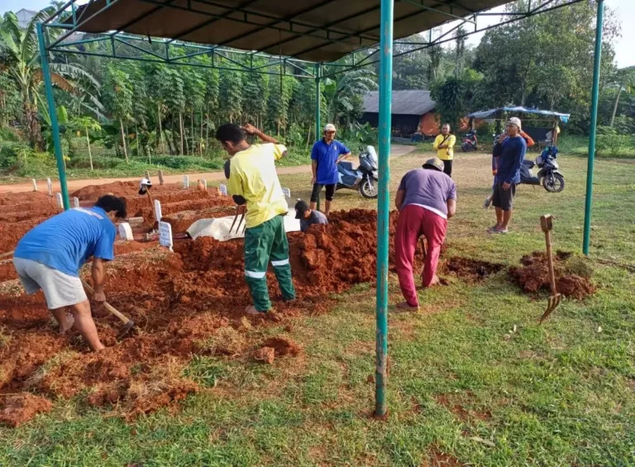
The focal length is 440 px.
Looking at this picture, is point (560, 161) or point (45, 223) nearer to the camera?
point (45, 223)

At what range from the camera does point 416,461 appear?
243 cm

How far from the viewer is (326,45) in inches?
310

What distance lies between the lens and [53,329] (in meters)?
3.94

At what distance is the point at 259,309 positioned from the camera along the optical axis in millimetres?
4270

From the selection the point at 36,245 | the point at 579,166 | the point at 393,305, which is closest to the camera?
the point at 36,245

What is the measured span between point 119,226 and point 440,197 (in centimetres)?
465

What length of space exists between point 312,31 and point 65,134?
1381 centimetres

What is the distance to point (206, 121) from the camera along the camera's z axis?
64.6 feet

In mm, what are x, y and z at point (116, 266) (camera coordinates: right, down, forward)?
(-2406, 397, 5258)

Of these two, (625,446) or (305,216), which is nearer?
(625,446)

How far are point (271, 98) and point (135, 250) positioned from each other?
53.5ft

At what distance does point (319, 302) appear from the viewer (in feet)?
15.1

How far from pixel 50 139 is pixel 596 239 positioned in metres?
18.3

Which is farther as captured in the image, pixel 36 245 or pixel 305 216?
pixel 305 216

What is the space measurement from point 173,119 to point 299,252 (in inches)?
622

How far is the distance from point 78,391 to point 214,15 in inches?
202

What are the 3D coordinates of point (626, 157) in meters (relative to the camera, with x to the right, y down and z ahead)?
(13.44, -3.31, 19.06)

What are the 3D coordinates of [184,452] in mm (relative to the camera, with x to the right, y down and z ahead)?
(-763, 1260, 2520)

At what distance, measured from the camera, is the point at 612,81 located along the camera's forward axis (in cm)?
2892

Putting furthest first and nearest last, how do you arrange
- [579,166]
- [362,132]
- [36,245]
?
1. [362,132]
2. [579,166]
3. [36,245]

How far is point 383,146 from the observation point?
7.52 ft

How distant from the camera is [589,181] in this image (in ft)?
18.0
